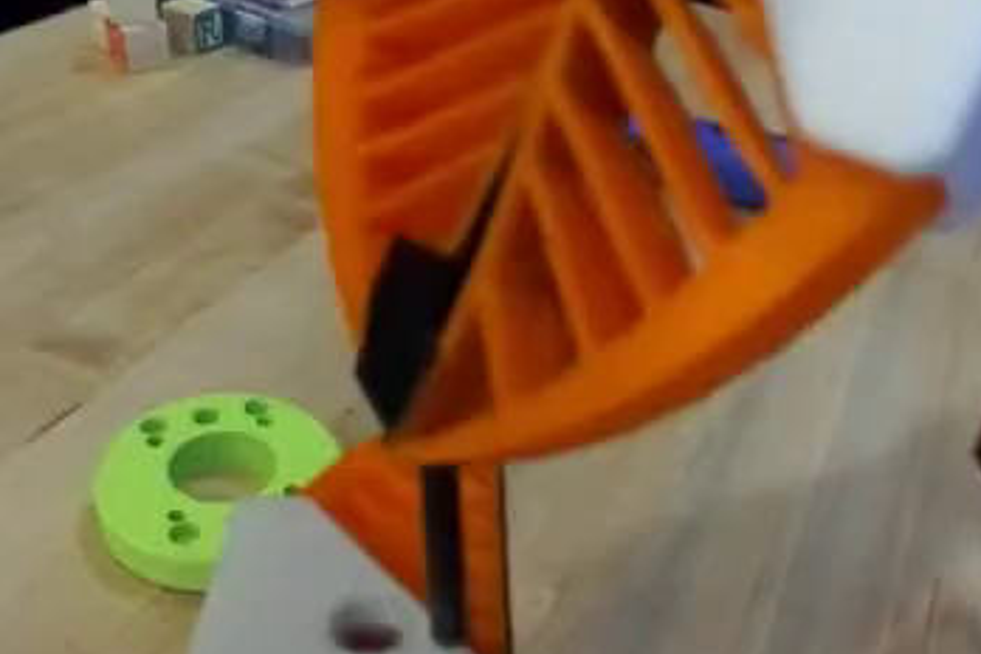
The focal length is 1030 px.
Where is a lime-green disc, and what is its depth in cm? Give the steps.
Position in the image: (218, 449)
Endpoints: (114, 557), (276, 399)
Apparent span = sqrt((276 - 114)**2 + (557 - 399)**2) = 226 px
Real span ~ 8.6 cm
Depth = focal length * real span / apparent span = 1030 * 8.6 / 226 = 39.2 cm
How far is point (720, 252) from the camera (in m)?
0.111
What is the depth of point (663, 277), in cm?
11.8
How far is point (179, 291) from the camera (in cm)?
48.8
